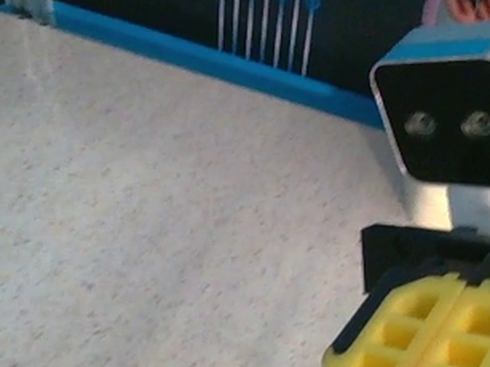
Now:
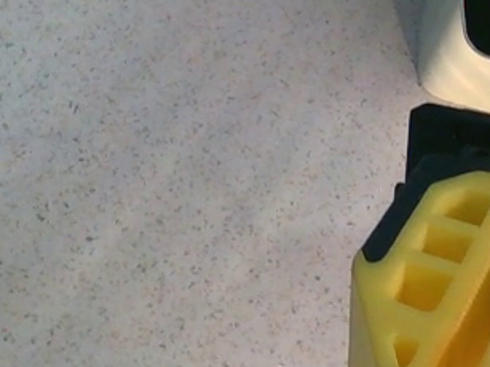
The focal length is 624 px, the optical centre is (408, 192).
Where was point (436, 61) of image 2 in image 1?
[421, 198]
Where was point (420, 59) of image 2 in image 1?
[407, 199]
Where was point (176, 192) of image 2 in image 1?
[189, 349]
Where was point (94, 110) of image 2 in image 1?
[107, 286]
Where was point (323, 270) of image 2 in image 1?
out of view
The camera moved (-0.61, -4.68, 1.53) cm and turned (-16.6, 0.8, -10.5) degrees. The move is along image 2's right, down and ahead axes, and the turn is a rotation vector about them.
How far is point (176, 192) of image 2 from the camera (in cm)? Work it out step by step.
Same point in image 1: (189, 349)
Lens distortion: small
Without the rotation = (189, 349) rotated by (16.6, -0.8, 10.5) degrees = (176, 124)
Disparity in y = 124 - 192 = -68 px
Pixels from centre = 124 - 192 = -68 px
Depth = (focal length × move down - pixels from centre × move ahead) / disparity = (624 × (-4.68) - (-68) × 1.53) / (-68) = (-2920.32 - (-104.04)) / (-68) = -2816.28 / (-68) = 41.4 cm
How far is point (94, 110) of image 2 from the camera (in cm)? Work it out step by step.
Same point in image 1: (107, 286)
Lens distortion: small
Without the rotation = (107, 286) rotated by (16.6, -0.8, 10.5) degrees = (97, 46)
Disparity in y = 46 - 110 = -64 px
Pixels from centre = 46 - 192 = -146 px
Depth = (focal length × move down - pixels from centre × move ahead) / disparity = (624 × (-4.68) - (-146) × 1.53) / (-64) = (-2920.32 - (-223.38)) / (-64) = -2696.94 / (-64) = 42.1 cm
